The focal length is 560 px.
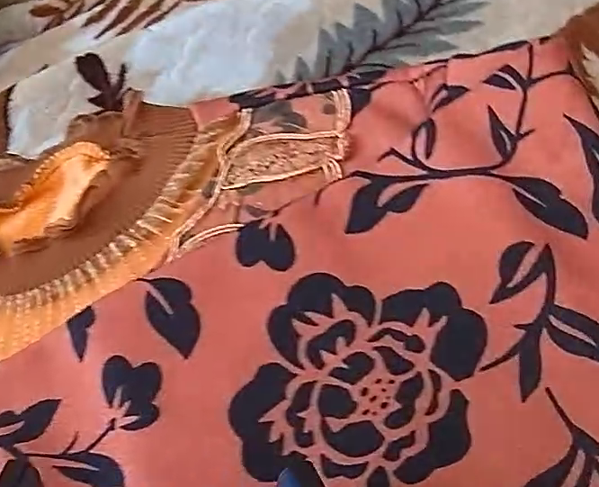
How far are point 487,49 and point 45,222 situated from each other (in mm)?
223

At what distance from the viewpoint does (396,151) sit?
0.200 metres

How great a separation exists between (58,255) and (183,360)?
88mm

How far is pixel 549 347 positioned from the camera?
139 mm

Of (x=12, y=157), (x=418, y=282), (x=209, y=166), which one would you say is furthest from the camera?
(x=12, y=157)

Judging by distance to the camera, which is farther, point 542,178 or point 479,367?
point 542,178

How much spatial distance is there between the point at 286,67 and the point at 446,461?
0.198m

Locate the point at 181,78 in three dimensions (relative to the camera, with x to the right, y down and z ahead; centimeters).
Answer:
(-5.8, -8.8, 27.8)

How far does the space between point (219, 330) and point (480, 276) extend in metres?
0.084

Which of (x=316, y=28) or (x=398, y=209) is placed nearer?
(x=398, y=209)

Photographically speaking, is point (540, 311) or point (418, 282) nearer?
point (540, 311)

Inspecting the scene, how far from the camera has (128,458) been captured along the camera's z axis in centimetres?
15.2

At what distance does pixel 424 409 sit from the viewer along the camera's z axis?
141mm

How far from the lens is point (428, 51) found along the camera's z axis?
0.246 meters

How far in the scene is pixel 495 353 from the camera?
0.476 ft

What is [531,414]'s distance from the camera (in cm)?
13.0

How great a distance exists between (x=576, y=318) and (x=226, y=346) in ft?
0.351

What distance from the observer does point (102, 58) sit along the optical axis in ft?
0.946

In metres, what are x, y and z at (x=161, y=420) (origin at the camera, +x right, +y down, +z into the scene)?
(-0.041, 0.054, 0.157)

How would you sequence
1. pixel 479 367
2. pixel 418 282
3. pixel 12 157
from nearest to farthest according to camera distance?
pixel 479 367, pixel 418 282, pixel 12 157

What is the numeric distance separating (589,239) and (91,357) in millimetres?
167

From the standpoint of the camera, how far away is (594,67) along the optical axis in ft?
0.719

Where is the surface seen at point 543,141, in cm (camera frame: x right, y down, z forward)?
(8.5, -3.6, 17.4)
